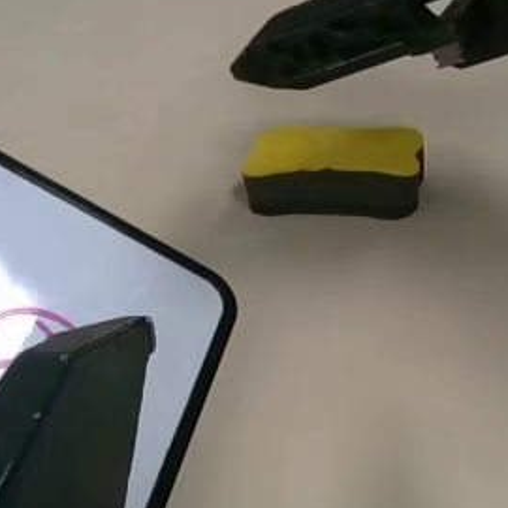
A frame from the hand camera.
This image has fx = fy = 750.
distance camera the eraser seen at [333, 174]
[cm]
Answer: ~29.1 centimeters.
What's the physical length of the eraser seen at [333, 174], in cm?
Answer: ~7.3 centimeters.
